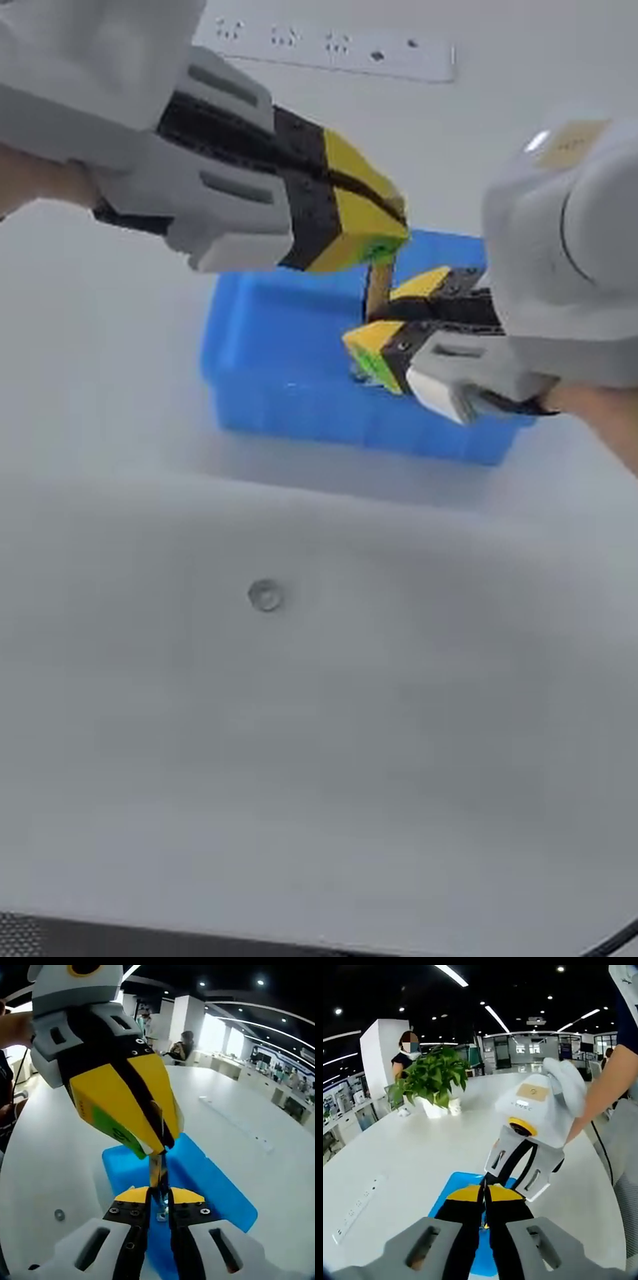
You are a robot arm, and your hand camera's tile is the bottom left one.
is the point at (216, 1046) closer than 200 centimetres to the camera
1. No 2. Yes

1

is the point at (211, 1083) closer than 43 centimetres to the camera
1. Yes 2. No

2

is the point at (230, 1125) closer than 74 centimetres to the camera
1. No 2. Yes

2

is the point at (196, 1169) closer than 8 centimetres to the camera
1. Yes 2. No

2

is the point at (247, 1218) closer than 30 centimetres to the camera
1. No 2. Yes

2

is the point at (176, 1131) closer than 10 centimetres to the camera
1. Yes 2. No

1

